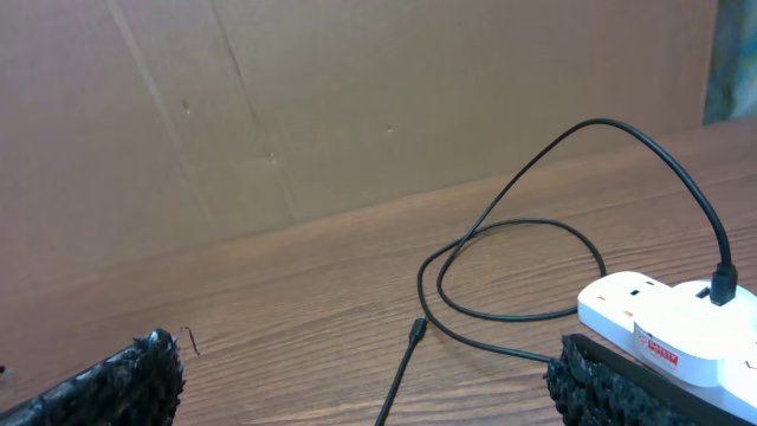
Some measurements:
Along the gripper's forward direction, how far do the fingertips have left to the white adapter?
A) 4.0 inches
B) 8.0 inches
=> A)
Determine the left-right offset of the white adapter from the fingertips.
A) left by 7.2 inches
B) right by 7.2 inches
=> B)
